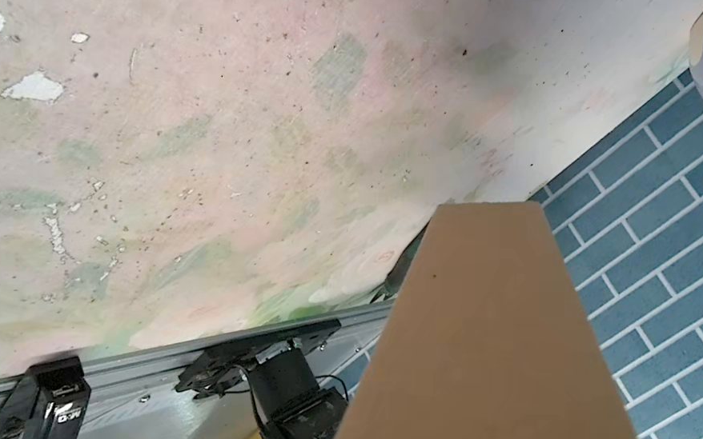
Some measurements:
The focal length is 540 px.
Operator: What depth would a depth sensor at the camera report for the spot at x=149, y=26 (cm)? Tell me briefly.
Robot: In this image, the depth of the spot at x=149, y=26 is roughly 21.9 cm.
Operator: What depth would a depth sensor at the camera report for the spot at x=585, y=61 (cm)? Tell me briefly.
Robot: In this image, the depth of the spot at x=585, y=61 is roughly 43.0 cm.
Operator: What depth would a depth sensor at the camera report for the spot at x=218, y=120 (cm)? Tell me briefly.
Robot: In this image, the depth of the spot at x=218, y=120 is roughly 27.8 cm.
